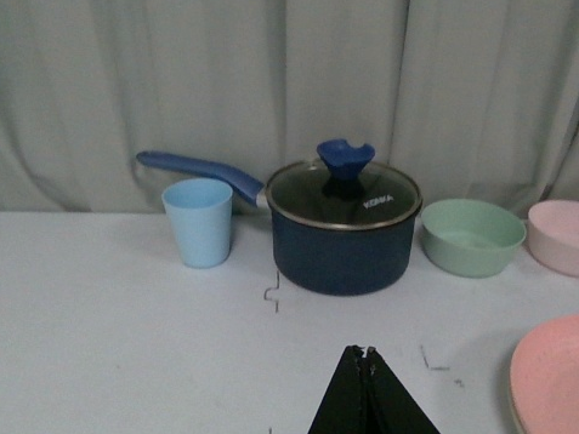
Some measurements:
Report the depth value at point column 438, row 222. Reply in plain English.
From where the picture was taken, point column 438, row 222 is about 60.8 centimeters away.
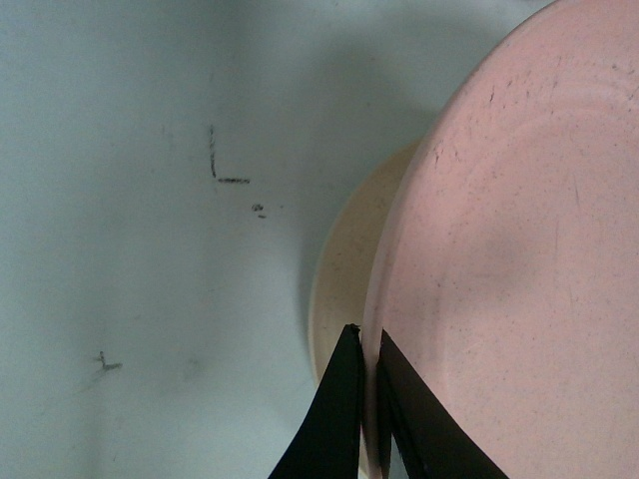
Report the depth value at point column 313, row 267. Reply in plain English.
From where the picture was taken, point column 313, row 267 is about 22.1 centimeters away.
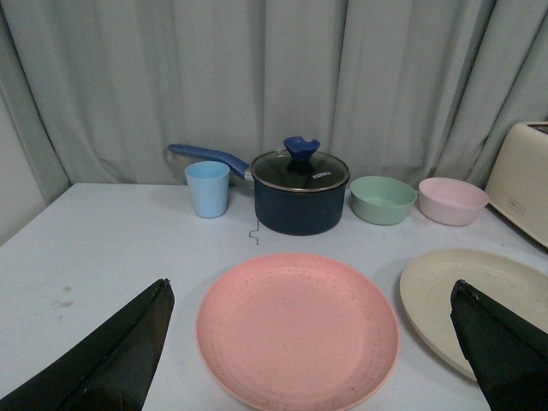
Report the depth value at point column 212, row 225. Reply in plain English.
From where the picture was taken, point column 212, row 225 is about 60.1 centimeters away.
